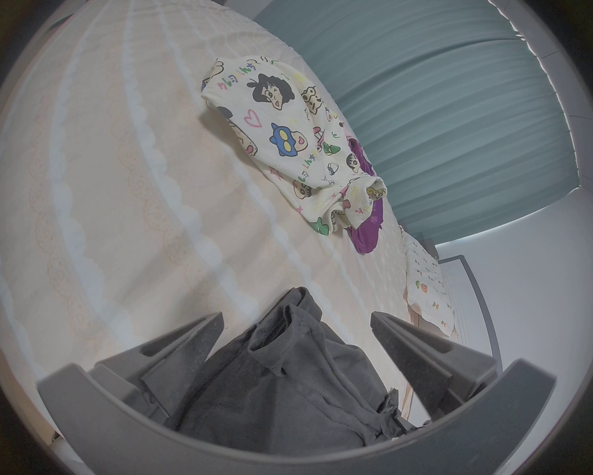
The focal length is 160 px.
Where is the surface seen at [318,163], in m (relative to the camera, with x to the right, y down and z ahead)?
(0.032, -0.109, 0.223)

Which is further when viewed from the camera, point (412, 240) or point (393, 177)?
point (393, 177)

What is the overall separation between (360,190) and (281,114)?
13.8cm

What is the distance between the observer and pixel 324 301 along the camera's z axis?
0.654ft

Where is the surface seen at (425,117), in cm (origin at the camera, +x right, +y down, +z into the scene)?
(104.1, -97.2, 88.7)

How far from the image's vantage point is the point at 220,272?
0.117 metres

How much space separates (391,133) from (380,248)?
1216mm

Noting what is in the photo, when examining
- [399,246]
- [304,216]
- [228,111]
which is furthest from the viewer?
[399,246]

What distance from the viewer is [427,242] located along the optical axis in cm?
126.8

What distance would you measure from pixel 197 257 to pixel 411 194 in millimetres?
1651

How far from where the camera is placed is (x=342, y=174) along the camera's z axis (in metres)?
0.280

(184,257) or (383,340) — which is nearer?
(383,340)

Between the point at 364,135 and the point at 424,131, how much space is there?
1.701 feet

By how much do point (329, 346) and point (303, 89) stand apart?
0.348m

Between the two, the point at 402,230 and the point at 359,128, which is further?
the point at 359,128

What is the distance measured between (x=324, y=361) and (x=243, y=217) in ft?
0.499

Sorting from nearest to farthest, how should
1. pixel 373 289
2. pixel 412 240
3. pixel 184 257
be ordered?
pixel 184 257 → pixel 373 289 → pixel 412 240

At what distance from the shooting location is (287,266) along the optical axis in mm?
173

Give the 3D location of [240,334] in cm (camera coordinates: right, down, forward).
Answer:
(-4.5, 7.7, 11.4)

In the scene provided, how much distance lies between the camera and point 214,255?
0.383ft

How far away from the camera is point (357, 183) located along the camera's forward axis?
0.680ft

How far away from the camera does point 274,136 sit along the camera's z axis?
169 mm

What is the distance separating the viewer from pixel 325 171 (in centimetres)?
23.8
